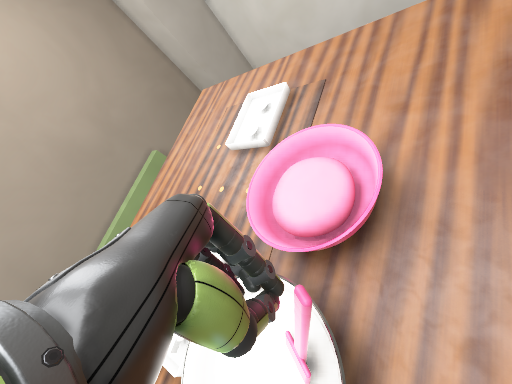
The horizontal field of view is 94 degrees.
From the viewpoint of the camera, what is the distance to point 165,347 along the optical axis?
0.249 ft

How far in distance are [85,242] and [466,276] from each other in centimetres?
165.5

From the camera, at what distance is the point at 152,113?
163.7 cm

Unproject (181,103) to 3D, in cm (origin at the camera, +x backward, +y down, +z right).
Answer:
(-179.9, -66.5, -56.0)

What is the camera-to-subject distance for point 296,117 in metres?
0.612

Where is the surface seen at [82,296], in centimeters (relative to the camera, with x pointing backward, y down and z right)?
(-6.4, 2.8, -4.7)

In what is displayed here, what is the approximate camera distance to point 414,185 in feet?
1.227

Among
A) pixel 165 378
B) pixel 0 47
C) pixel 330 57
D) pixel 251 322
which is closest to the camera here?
pixel 251 322

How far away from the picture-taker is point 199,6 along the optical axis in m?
1.653

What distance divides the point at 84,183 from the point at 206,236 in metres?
1.563

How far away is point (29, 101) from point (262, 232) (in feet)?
4.775

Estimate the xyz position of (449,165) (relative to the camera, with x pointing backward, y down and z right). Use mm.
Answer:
(-358, -40, 290)

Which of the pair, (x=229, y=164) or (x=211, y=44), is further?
(x=211, y=44)

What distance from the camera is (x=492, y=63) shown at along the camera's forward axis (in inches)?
15.41

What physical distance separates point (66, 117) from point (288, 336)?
61.43 inches

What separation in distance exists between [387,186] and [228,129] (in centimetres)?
53.2

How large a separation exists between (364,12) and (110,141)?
170.6 cm

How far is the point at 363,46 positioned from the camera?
59.4 cm

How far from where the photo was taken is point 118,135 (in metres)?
1.484

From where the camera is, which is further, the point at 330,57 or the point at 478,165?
the point at 330,57

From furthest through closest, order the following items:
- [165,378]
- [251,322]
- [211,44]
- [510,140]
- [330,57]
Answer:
1. [211,44]
2. [330,57]
3. [165,378]
4. [510,140]
5. [251,322]

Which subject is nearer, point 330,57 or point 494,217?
point 494,217

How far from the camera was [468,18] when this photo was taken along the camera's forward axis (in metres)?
0.457
